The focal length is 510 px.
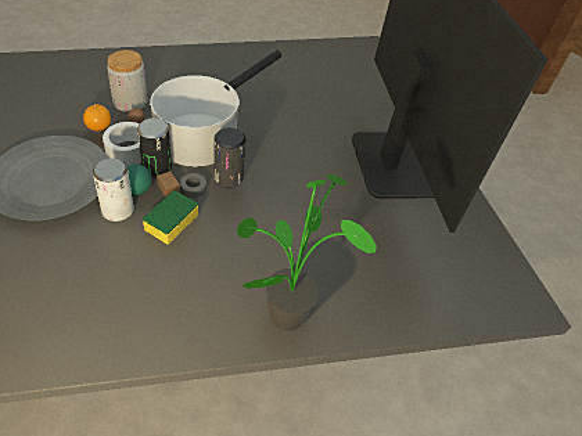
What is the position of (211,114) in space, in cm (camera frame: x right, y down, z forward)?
(-20.2, -26.4, 126.4)

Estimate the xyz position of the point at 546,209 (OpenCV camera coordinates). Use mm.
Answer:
(1033, -40, 2223)

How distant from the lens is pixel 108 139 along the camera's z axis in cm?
110.5

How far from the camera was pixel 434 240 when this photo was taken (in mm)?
1086

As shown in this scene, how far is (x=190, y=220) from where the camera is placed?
3.378 feet

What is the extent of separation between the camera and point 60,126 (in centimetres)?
118.5

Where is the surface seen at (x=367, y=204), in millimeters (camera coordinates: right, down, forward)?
(163, -32, 1132)

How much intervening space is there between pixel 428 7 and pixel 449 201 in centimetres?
38.6

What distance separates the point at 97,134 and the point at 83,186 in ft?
0.588

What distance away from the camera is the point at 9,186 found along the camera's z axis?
103.3cm

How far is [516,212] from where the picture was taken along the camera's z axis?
219.2 centimetres

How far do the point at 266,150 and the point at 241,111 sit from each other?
160 mm

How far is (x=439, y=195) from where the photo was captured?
3.273ft

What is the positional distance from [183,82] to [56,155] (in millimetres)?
344

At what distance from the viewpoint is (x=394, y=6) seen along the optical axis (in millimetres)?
1190

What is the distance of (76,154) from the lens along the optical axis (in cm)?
111.7
